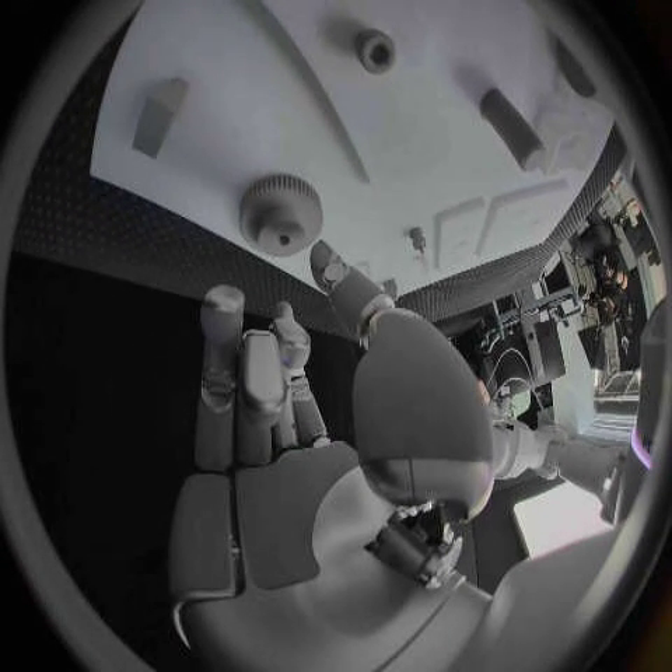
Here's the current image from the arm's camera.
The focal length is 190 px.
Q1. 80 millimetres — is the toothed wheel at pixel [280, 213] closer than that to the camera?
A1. No.

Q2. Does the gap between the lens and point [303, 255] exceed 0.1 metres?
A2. Yes.

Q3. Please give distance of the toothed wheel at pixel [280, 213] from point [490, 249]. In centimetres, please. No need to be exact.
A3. Approximately 29 centimetres.

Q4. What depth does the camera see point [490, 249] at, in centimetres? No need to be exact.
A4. Approximately 21 centimetres.

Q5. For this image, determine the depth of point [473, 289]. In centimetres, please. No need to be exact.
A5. Approximately 38 centimetres.

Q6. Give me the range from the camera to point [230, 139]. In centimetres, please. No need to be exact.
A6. Approximately 7 centimetres.

